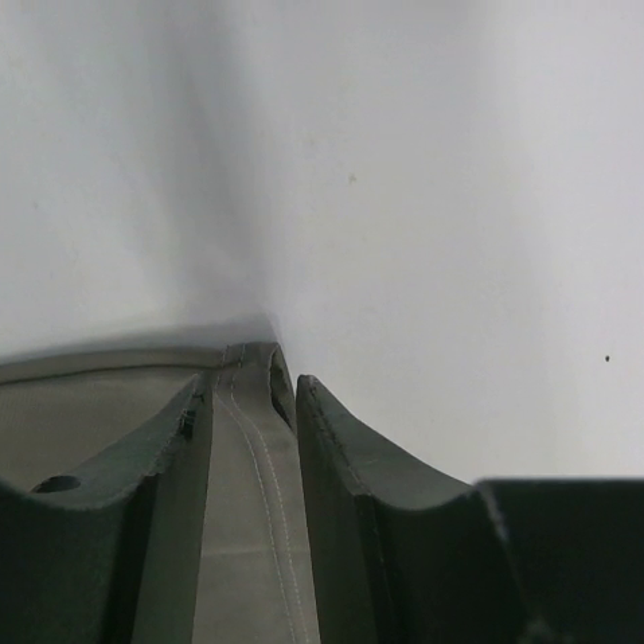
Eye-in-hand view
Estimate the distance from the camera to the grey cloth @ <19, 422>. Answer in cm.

It's 19.8 centimetres away.

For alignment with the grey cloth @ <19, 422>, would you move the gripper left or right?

The answer is left.

